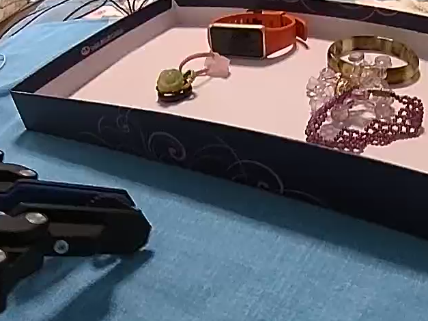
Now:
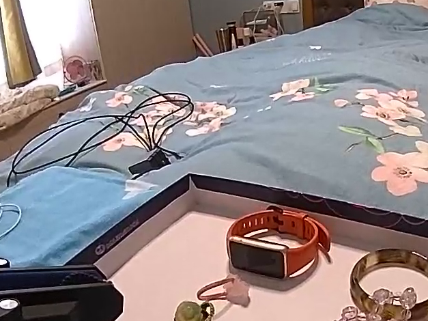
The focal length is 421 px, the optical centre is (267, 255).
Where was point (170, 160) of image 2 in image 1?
hidden
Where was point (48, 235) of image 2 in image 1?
[31, 66]
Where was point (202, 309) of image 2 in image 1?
[183, 76]
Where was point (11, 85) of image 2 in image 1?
out of view
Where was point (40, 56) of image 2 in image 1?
out of view
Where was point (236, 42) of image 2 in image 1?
out of view
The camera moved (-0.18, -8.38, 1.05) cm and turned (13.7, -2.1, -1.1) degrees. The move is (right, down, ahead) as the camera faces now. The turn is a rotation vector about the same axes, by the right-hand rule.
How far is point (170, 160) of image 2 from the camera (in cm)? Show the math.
Match in image 1: hidden, so can't triangulate
Depth ~ 73.5 cm
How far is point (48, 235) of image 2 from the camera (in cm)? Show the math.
Match in image 1: (31, 66)
Lens distortion: too large to triangulate
Depth ~ 36.2 cm
